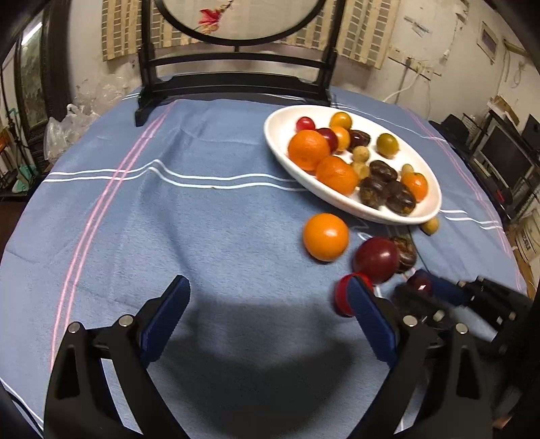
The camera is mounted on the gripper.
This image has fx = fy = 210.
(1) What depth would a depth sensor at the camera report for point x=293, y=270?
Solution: 162 millimetres from the camera.
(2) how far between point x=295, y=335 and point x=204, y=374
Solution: About 69 millimetres.
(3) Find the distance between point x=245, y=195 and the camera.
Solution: Approximately 203 millimetres.
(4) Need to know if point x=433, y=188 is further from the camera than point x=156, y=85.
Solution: No.
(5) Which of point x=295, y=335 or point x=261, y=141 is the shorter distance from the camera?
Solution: The nearer one is point x=295, y=335.
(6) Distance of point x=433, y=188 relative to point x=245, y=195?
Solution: Roughly 252 millimetres in a straight line.
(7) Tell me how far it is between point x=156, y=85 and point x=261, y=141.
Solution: The distance is about 259 millimetres.
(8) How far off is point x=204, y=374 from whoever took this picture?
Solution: Somewhere near 104 millimetres.
